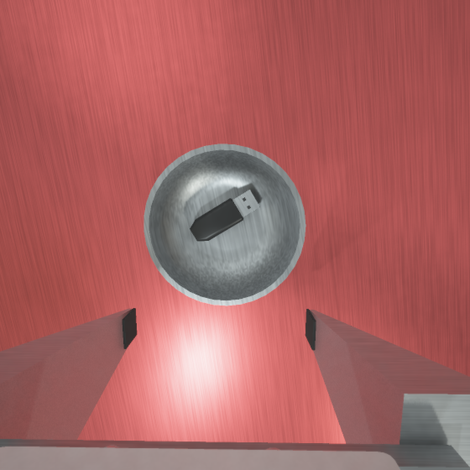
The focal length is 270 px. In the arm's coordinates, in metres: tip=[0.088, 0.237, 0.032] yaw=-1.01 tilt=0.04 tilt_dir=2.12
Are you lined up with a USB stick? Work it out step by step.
USB stick: pixel (223, 216)
Spot straight below the gripper: (226, 296)
Gap right in the image ≈ 0.001 m
Gap up in the image ≈ 0.054 m
Image right, in the arm's axes = (cos(yaw), sin(yaw)) = (cos(-1.01), sin(-1.01)) = (0.532, -0.847)
Image up, in the arm's axes = (-sin(yaw), cos(yaw)) = (0.847, 0.532)
Move = gap right × image right + gap up × image up = 0.001 × (0.532, -0.847) + 0.054 × (0.847, 0.532) = (0.046, 0.028) m
Goal = tip + move = (0.088, 0.237) + (0.046, 0.028) = (0.134, 0.265) m
Distance to move = √(0.046² + 0.028²) = 0.054 m
Lined up (within 0.02 m)? 0.054 ≥ 0.02, so no
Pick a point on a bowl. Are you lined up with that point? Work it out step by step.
Bowl: pixel (238, 249)
Spot straight below the gripper: (226, 296)
Gap right in the image ≈ 0.009 m
Gap up in the image ≈ 0.032 m
Image right, in the arm's axes = (cos(yaw), sin(yaw)) = (cos(-1.01), sin(-1.01)) = (0.532, -0.847)
Image up, in the arm's axes = (-sin(yaw), cos(yaw)) = (0.847, 0.532)
Move = gap right × image right + gap up × image up = 0.009 × (0.532, -0.847) + 0.032 × (0.847, 0.532) = (0.032, 0.009) m
Goal = tip + move = (0.088, 0.237) + (0.032, 0.009) = (0.120, 0.246) m
Distance to move = √(0.032² + 0.009²) = 0.033 m
Lined up (within 0.02 m)? 0.033 ≥ 0.02, so no
